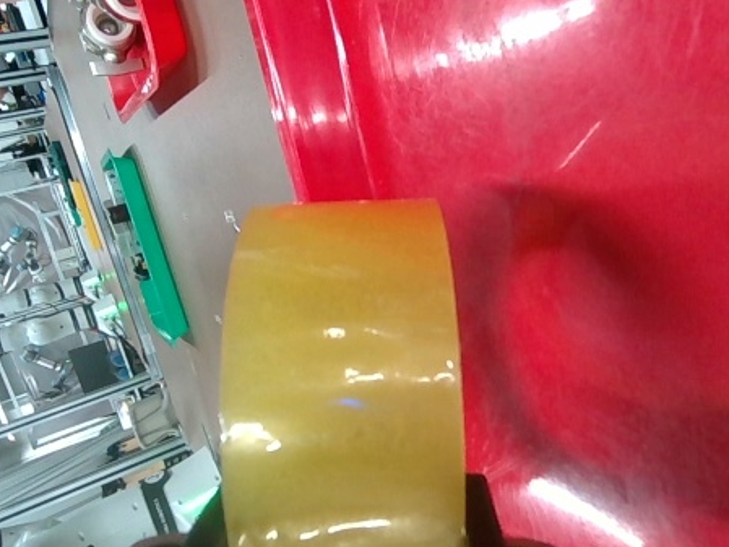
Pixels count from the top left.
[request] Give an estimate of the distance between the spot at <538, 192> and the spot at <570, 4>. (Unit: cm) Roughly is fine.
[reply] about 5 centimetres
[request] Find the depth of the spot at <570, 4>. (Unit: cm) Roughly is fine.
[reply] about 15 centimetres
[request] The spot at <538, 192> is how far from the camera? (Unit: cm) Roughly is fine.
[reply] about 19 centimetres
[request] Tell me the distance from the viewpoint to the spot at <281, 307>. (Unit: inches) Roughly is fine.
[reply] about 5 inches
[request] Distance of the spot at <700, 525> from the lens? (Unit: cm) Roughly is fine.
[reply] about 17 centimetres
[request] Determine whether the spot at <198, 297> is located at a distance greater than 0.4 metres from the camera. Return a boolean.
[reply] true
